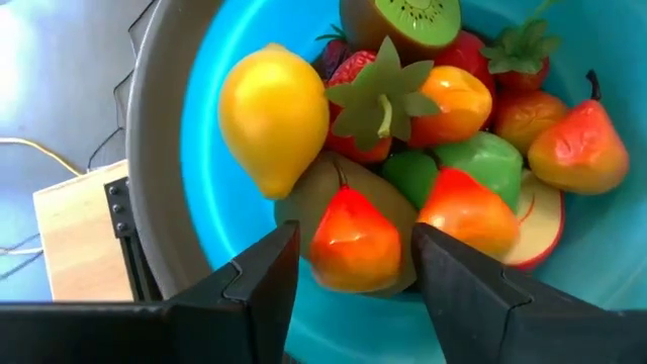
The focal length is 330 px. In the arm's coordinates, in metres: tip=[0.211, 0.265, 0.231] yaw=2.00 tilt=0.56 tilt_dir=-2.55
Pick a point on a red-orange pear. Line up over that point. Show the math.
Red-orange pear: pixel (352, 241)
Spot straight below the gripper: (355, 241)
Error right in the image ~ -0.001 m
Error up in the image ~ 0.000 m
Image right, in the arm's axes = (cos(yaw), sin(yaw)) = (cos(2.00), sin(2.00)) = (-0.416, 0.909)
Image up, in the arm's axes = (-sin(yaw), cos(yaw)) = (-0.909, -0.416)
Move = error right * image right + error up * image up = -0.001 * (-0.416, 0.909) + 0.000 * (-0.909, -0.416) = (0.000, -0.001) m
Target = tip + move = (0.211, 0.265) + (0.000, -0.001) = (0.211, 0.264) m
Distance to move = sqrt(0.000**2 + (-0.001)**2) = 0.001 m
Lined up to begin with (within 0.02 m)? 0.001 < 0.02, so yes
